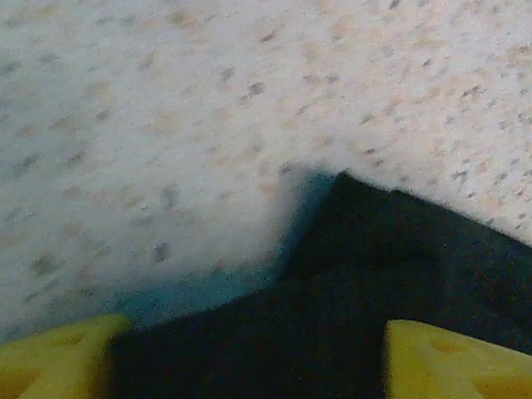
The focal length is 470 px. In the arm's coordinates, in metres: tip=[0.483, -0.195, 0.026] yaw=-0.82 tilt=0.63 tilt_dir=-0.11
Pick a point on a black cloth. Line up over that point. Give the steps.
Black cloth: at (346, 340)
Spot straight below the gripper: (256, 342)
Gap right in the image ~ 0.020 m
Gap up in the image ~ -0.002 m
Image right, in the arm's axes = (cos(yaw), sin(yaw)) = (cos(-0.82), sin(-0.82)) = (0.682, -0.731)
Image up, in the arm's axes = (-sin(yaw), cos(yaw)) = (0.731, 0.682)
Move = gap right * image right + gap up * image up = 0.020 * (0.682, -0.731) + (-0.002) * (0.731, 0.682) = (0.012, -0.016) m
New position = tip + move = (0.483, -0.195) + (0.012, -0.016) = (0.495, -0.211) m
Length of the move = sqrt(0.012**2 + (-0.016)**2) = 0.02000 m
Lined up already (within 0.02 m)? 0.02000 >= 0.02, so no
